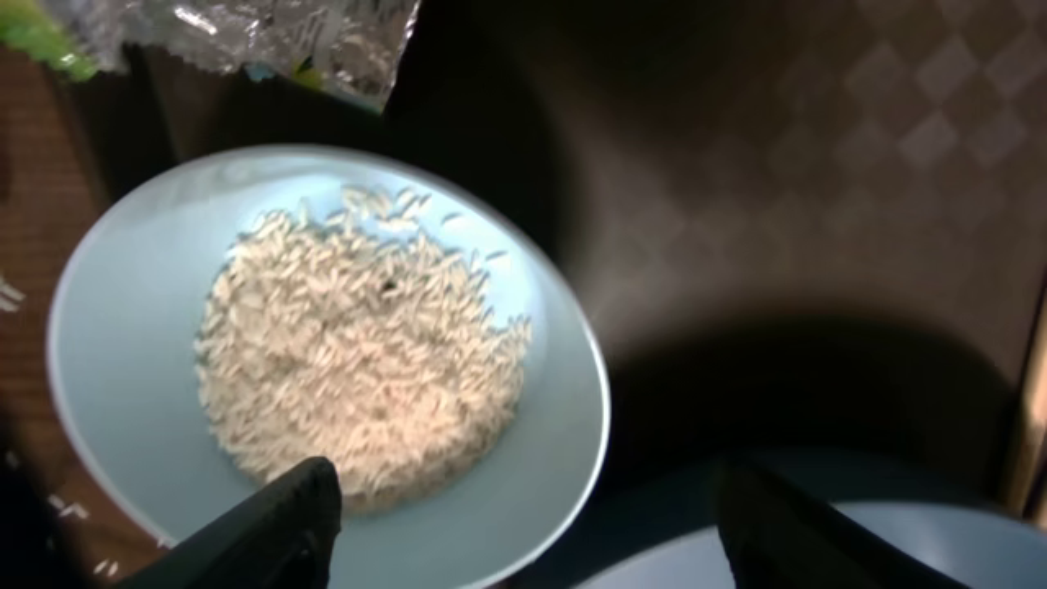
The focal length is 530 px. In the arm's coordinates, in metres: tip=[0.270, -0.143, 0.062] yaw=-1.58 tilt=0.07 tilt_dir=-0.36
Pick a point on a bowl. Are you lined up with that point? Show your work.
Bowl: pixel (452, 540)
Spot straight below the gripper: (519, 329)
Gap right in the image: about -0.019 m
Gap up in the image: about -0.052 m
Image right, in the arm's axes = (cos(yaw), sin(yaw)) = (cos(-1.58), sin(-1.58)) = (-0.009, -1.000)
Image up, in the arm's axes = (-sin(yaw), cos(yaw)) = (1.000, -0.009)
Move = gap right * image right + gap up * image up = -0.019 * (-0.009, -1.000) + (-0.052) * (1.000, -0.009) = (-0.052, 0.019) m
Goal = tip + move = (0.270, -0.143) + (-0.052, 0.019) = (0.218, -0.124) m
Distance to move = sqrt((-0.052)^2 + 0.019^2) = 0.055 m
Lined up (within 0.02 m)? 0.055 >= 0.02, so no
